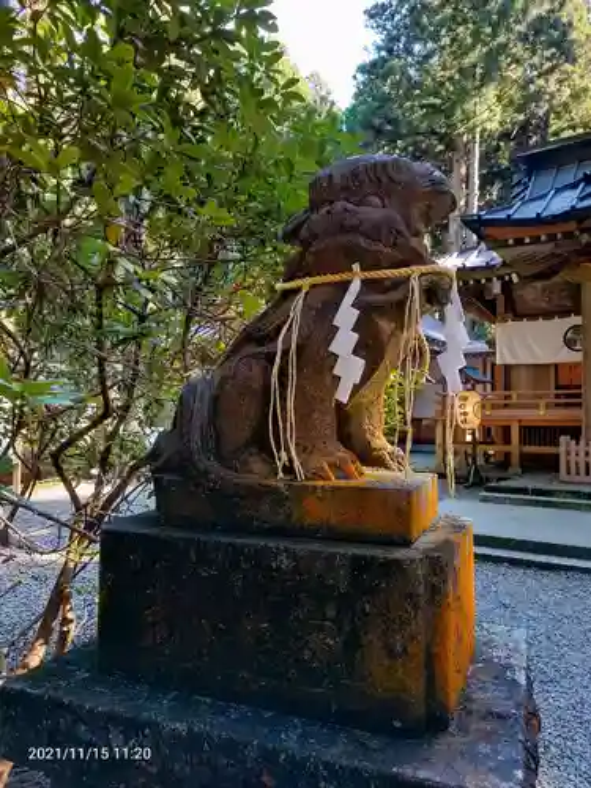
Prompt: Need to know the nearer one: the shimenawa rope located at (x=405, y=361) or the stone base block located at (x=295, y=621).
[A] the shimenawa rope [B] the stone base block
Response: B

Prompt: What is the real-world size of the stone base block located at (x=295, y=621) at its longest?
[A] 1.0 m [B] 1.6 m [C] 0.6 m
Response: A

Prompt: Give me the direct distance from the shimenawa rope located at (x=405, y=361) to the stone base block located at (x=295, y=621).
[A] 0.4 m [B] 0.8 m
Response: B

